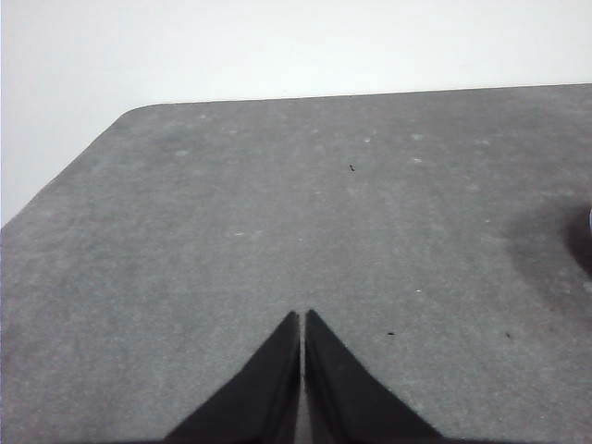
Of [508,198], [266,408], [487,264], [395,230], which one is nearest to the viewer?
[266,408]

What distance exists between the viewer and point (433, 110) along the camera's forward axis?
24.51 inches

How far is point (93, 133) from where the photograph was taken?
722 mm

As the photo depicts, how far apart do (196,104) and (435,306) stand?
555mm

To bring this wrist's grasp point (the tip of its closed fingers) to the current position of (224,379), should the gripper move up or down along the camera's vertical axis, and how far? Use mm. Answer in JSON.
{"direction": "down", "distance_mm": 63}

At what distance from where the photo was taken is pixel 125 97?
27.32 inches

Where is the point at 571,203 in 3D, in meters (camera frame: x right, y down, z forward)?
(0.250, -0.018, 0.394)

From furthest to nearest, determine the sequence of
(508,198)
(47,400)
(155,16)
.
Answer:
1. (155,16)
2. (508,198)
3. (47,400)

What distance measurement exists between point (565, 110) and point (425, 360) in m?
0.516

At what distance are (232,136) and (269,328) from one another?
0.362 meters

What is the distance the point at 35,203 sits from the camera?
44.0 centimetres

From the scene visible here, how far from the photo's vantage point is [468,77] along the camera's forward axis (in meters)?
0.696

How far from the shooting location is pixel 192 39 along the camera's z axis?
65.2 cm

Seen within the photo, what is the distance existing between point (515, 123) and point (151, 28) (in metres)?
0.545

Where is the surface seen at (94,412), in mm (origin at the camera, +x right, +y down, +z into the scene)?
(-115, 105, 233)

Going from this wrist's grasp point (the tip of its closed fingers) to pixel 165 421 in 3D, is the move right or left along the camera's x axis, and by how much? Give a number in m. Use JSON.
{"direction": "left", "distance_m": 0.075}

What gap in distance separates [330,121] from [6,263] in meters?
0.423

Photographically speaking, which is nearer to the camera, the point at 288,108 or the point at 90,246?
the point at 90,246

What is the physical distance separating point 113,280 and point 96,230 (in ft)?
0.276

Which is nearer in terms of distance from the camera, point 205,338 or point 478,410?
point 478,410

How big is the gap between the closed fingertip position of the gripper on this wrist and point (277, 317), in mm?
168

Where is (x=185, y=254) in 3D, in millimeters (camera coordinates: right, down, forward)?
(-99, 27, 353)

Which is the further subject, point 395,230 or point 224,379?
point 395,230

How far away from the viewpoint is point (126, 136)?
596mm

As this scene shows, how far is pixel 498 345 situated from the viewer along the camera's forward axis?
0.849ft

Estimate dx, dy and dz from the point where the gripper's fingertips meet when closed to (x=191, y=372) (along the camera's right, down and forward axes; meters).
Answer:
(-0.068, 0.060, 0.130)

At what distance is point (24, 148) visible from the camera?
72.9cm
